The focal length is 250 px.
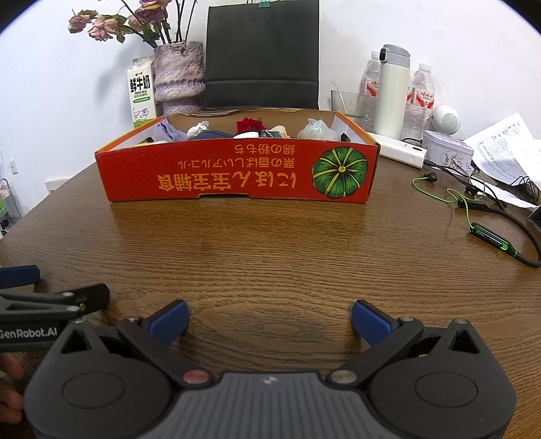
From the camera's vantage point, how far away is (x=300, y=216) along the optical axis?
0.244 metres

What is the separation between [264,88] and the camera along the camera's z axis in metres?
0.460

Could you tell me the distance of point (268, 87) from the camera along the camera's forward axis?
18.01 inches

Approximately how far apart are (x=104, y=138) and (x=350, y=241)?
886 mm

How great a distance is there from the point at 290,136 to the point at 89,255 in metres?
0.372

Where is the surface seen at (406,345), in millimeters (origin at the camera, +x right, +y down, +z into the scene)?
(44, 33, 69)

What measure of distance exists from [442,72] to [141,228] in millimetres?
735

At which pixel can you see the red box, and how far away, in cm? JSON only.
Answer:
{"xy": [237, 176], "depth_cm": 25.0}

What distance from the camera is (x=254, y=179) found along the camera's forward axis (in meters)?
0.251

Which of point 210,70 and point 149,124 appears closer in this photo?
point 149,124

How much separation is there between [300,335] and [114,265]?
0.532ft

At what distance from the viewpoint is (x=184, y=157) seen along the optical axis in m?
0.236

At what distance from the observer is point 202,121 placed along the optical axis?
414mm

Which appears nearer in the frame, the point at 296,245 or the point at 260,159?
the point at 296,245

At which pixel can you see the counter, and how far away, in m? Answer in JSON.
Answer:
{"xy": [271, 243], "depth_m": 0.210}

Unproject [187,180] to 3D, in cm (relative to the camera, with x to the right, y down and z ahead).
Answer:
(-8.8, -6.8, 25.4)

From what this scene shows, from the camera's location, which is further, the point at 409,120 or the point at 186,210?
the point at 409,120

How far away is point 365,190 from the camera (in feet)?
0.831

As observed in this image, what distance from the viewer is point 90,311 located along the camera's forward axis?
122 millimetres
